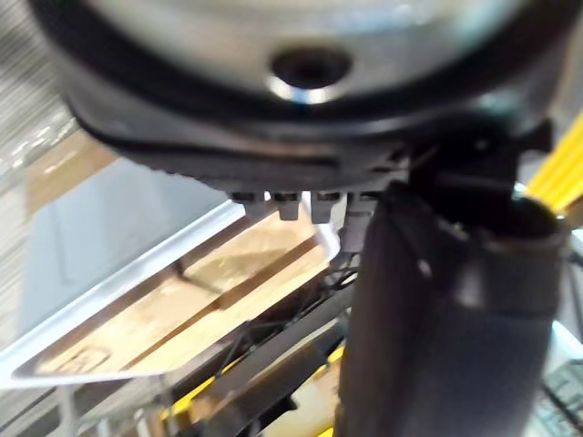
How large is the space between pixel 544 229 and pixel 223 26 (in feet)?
0.19

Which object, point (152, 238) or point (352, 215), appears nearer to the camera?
point (352, 215)

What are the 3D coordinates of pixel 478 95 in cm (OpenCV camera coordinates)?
(2.8, -2.2, 4.3)

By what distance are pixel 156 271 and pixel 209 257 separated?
0.07 metres

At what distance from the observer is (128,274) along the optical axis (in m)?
0.38

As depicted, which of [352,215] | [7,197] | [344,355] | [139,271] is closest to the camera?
[344,355]

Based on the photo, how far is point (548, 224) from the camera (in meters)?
0.04

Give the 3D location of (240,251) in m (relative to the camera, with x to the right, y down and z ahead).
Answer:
(-0.097, 0.027, 0.415)

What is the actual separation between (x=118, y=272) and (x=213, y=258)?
126 mm

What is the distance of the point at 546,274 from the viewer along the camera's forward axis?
0.125 feet

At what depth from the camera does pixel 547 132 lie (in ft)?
0.16

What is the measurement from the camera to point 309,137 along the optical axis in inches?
1.90

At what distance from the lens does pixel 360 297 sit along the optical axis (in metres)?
0.06

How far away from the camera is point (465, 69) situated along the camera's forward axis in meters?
0.04

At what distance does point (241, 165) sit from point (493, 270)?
0.157ft

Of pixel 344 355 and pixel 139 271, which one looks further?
pixel 139 271

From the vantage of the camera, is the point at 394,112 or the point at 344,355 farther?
the point at 344,355

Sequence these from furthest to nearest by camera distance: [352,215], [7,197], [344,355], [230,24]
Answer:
[7,197] → [352,215] → [344,355] → [230,24]

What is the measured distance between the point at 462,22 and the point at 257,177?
0.148 feet

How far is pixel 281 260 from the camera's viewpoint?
1.598 feet

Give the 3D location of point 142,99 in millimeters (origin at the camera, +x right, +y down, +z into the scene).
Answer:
(-26, -22, 45)

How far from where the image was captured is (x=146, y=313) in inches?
16.45

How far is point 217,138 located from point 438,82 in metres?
0.04
